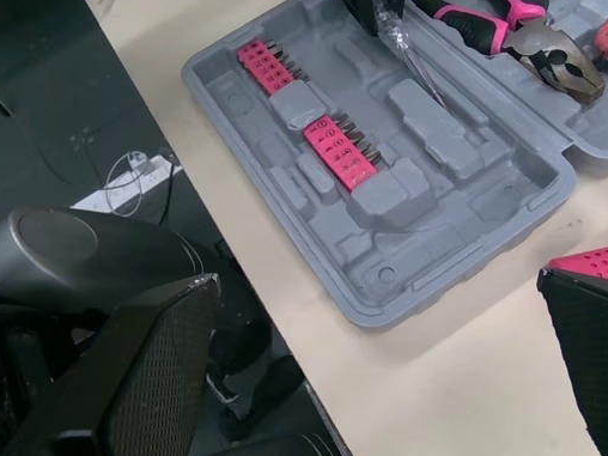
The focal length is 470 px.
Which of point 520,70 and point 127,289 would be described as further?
point 127,289

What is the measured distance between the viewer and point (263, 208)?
0.25m

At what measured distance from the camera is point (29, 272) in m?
0.32

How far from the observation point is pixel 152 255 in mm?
408

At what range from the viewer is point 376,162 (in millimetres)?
229

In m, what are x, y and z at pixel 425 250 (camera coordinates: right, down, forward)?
(0.054, 0.010, 0.206)

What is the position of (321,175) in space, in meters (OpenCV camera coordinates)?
(0.008, -0.025, 0.226)

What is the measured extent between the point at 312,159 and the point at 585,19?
0.16m

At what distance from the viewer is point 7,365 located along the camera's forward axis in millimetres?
253

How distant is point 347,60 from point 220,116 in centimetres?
7.9

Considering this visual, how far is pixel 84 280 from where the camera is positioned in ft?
1.13

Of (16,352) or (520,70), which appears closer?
(520,70)

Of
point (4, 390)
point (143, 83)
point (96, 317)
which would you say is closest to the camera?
point (4, 390)

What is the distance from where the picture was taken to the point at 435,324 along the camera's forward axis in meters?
0.20

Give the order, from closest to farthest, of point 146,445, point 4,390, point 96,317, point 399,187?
point 146,445 < point 399,187 < point 4,390 < point 96,317

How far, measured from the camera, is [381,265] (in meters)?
0.21

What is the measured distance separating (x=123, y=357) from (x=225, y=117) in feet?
0.67

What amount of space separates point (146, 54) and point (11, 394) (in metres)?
0.22

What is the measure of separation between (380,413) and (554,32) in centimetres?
20.5

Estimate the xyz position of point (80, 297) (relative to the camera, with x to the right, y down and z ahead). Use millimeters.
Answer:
(-159, 50, 343)

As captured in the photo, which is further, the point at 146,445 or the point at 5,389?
the point at 5,389

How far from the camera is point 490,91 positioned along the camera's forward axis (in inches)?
8.82

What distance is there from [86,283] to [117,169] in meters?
1.01
